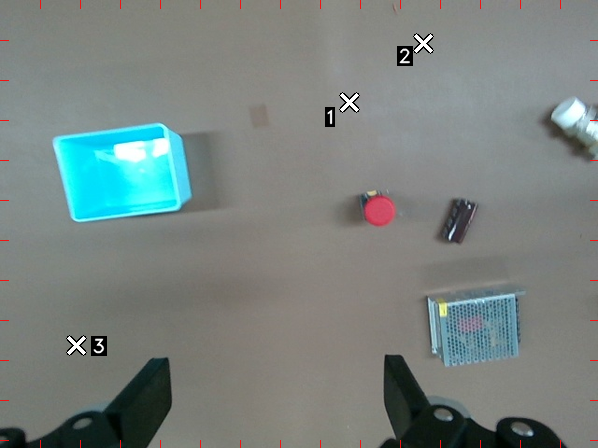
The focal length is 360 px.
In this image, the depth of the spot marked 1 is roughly 50 centimetres.
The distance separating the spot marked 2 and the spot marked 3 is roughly 69 centimetres.
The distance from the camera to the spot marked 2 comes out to 48 centimetres.
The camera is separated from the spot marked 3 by 57 centimetres.
